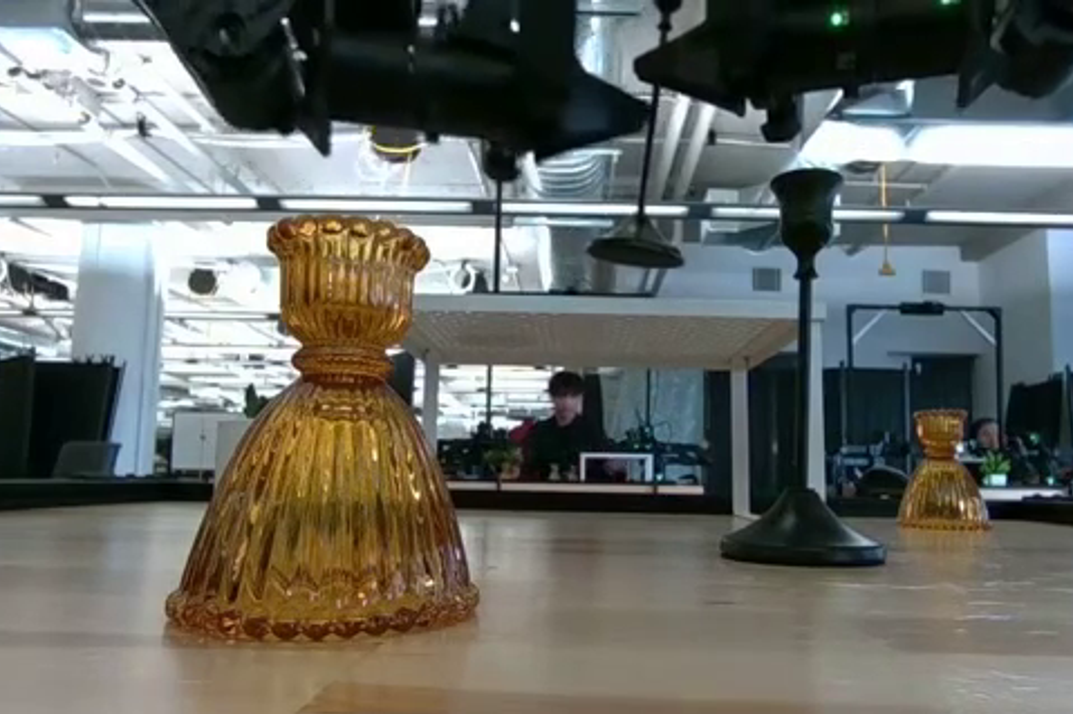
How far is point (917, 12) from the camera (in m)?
0.415
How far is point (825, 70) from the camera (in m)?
0.448
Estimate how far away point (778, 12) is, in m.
0.449
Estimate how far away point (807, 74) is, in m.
0.454
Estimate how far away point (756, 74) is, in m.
0.458
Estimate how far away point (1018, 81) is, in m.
0.438
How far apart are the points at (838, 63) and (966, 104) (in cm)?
7.8
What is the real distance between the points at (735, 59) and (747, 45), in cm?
1.4
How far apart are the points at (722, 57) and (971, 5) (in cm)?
13.7
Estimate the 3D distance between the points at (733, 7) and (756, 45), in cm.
3.0
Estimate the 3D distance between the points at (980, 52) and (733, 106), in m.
0.148
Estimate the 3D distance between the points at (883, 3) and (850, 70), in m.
0.038
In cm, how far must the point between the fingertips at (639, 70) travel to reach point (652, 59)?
1.5
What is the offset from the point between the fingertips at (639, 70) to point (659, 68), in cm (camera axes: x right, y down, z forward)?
1.2, 0.6, -1.6
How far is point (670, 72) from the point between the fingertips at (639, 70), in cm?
3.1
